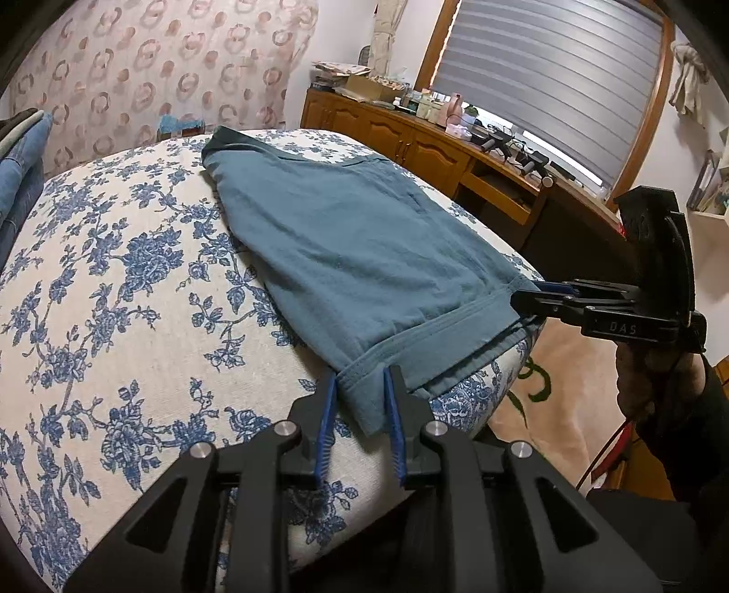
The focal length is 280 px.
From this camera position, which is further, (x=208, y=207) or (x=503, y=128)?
(x=503, y=128)

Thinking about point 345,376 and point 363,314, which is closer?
point 345,376

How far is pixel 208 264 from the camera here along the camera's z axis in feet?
0.511

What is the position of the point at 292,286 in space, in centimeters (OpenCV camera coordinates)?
(-3.8, -0.9, 15.0)

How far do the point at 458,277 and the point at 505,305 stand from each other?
0.137ft

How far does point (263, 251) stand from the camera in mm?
158

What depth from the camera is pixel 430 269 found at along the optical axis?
19.5cm

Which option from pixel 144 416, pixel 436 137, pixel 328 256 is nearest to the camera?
pixel 144 416

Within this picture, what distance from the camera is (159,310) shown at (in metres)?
0.123

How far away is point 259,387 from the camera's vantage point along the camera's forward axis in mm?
115

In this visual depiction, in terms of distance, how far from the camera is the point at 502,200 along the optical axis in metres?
1.060

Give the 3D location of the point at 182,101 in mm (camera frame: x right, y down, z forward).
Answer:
(-1187, -1330, 1200)

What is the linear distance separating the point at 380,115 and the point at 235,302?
163.4cm

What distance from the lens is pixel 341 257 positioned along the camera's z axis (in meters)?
0.170

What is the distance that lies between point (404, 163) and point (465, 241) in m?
1.329

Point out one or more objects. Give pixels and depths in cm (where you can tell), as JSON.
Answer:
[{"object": "wooden cabinet", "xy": [410, 136], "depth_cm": 127.7}, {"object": "blue-flowered cushion", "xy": [114, 297]}]

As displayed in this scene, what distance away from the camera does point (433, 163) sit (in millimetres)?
1238

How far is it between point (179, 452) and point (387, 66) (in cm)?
233.9
